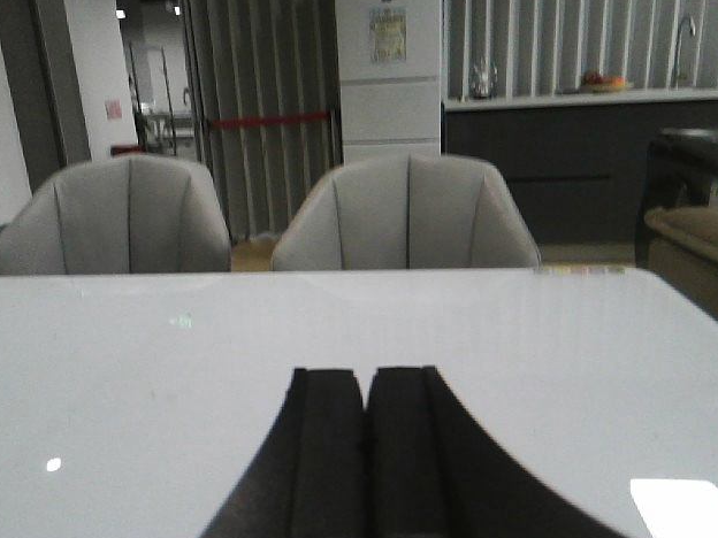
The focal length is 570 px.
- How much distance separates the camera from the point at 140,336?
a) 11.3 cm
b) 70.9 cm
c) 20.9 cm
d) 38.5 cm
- b
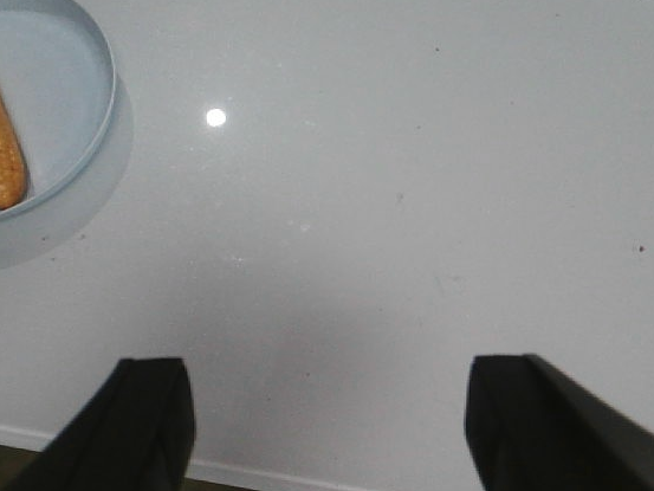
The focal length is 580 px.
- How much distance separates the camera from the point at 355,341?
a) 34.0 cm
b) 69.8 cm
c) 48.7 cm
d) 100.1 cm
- a
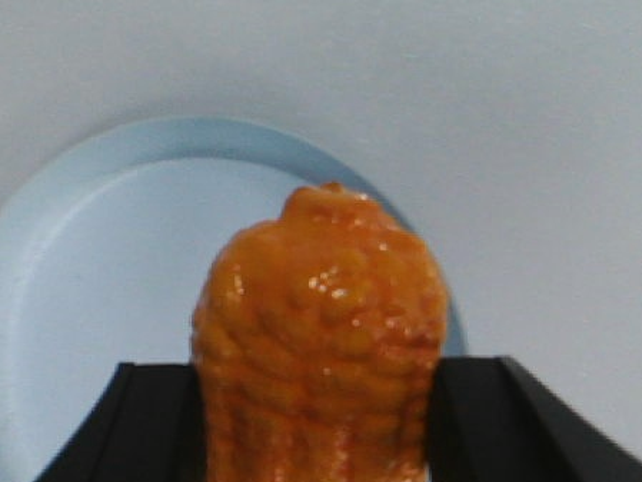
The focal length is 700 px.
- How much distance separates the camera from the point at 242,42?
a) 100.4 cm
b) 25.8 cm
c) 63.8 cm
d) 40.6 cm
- b
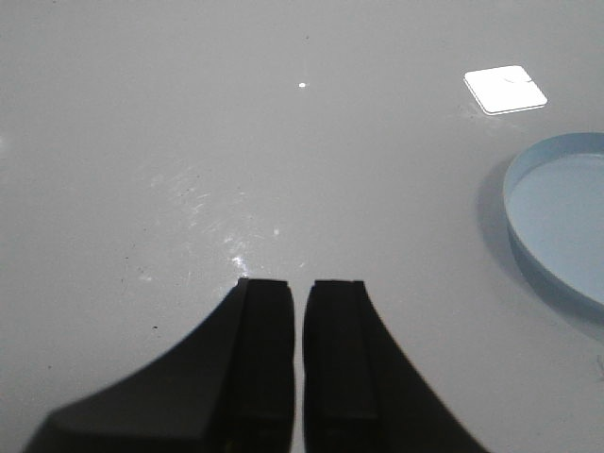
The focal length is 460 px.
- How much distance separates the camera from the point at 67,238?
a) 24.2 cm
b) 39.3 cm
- b
